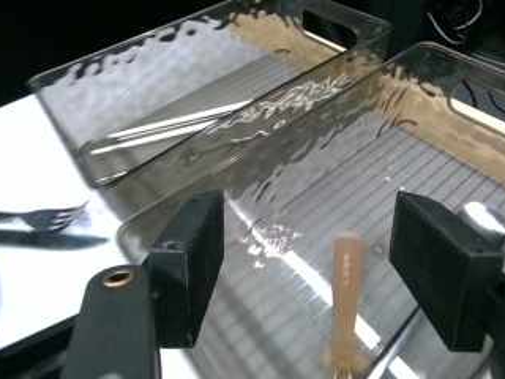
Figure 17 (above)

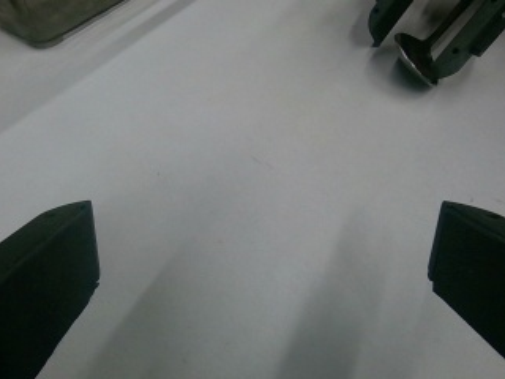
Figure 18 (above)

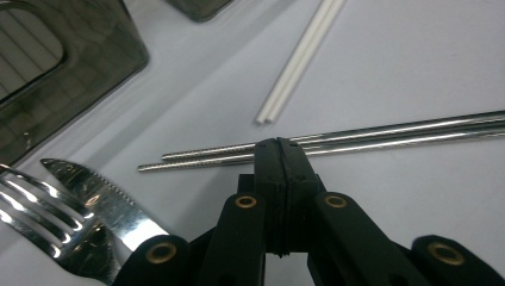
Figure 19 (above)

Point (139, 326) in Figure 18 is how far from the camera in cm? 10.8 cm
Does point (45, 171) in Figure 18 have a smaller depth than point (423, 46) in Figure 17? yes
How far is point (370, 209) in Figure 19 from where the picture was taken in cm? 12.0 cm
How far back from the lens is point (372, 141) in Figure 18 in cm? 17.0 cm
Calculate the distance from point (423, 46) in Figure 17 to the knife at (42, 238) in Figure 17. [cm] 33.1 cm
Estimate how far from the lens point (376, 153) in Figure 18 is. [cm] 16.5 cm
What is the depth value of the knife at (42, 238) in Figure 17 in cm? 27.8 cm
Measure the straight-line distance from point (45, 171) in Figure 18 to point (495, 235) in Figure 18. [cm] 14.8 cm
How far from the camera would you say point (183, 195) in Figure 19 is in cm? 12.3 cm
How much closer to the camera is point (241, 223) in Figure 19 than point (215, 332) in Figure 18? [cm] 4.9 cm
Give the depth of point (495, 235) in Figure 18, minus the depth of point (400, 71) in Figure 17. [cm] -18.9 cm
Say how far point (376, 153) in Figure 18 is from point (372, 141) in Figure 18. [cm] 0.8 cm
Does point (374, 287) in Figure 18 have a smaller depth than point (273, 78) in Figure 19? yes
